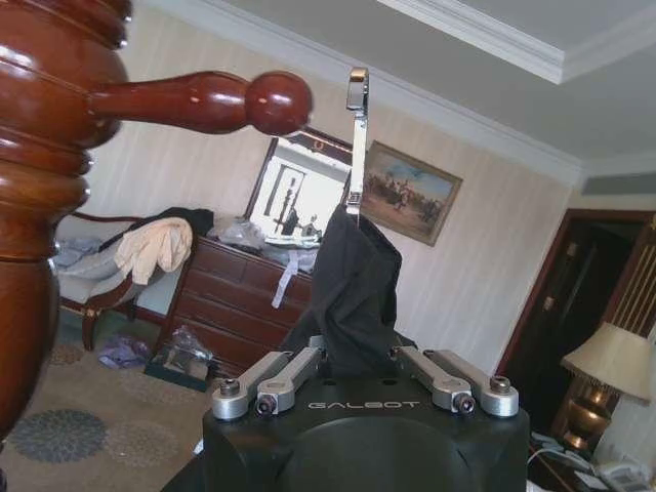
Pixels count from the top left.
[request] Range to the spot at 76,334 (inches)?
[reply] 103.0 in, roughly.
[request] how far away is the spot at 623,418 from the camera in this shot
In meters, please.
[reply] Roughly 2.283 m from the viewpoint.
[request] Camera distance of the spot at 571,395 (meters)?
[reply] About 2.448 m.
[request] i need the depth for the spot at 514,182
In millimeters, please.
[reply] Roughly 3390 mm from the viewpoint.
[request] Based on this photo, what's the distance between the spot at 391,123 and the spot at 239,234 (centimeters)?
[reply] Best guess: 149.8 cm.
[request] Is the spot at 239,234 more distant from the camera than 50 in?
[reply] Yes
